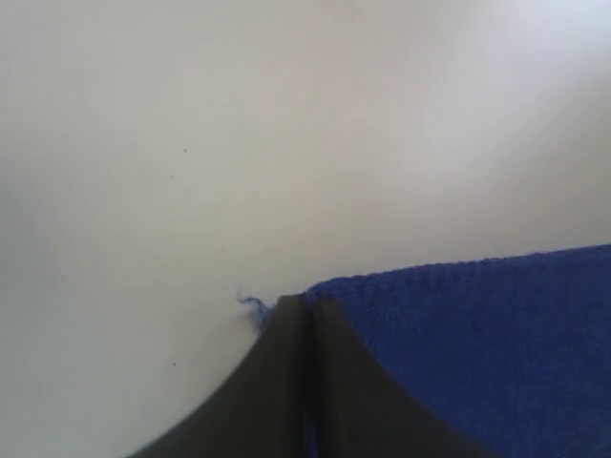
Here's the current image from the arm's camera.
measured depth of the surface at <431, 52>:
23.1 cm
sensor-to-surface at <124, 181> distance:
17.2 cm
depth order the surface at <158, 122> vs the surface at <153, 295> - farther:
The surface at <158, 122>
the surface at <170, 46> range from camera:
20.3 cm
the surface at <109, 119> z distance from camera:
18.2 cm
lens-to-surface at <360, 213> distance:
18.4 cm
